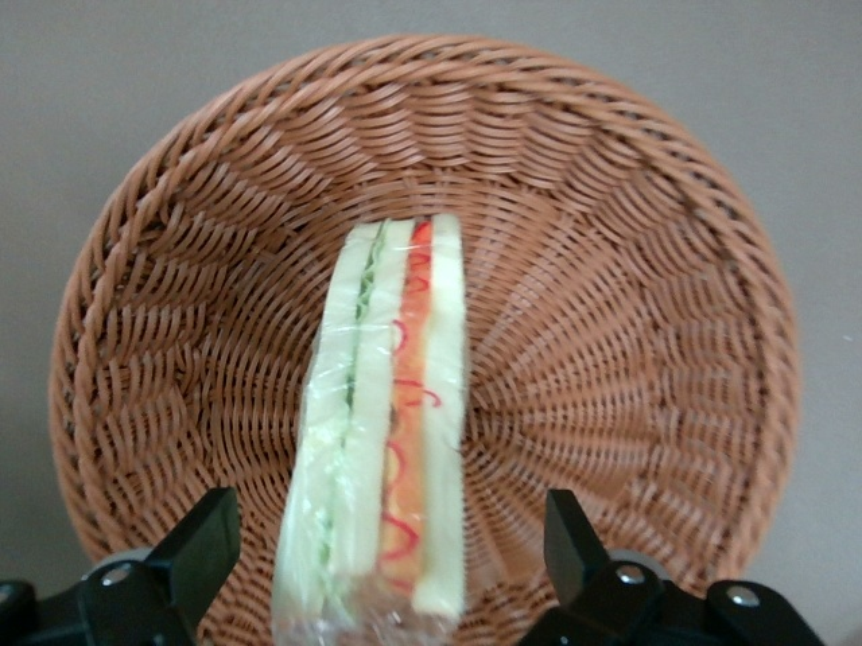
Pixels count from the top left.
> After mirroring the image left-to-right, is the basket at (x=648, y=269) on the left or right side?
Left.
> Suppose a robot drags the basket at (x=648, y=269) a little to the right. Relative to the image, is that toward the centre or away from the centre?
Away from the centre.
